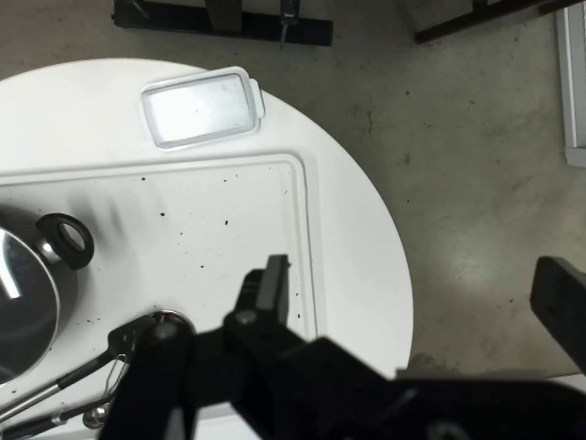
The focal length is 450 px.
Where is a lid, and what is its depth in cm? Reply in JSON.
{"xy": [203, 107], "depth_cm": 64.4}
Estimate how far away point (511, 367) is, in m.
1.809
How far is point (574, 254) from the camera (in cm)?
173.0
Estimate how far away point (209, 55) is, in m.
1.354
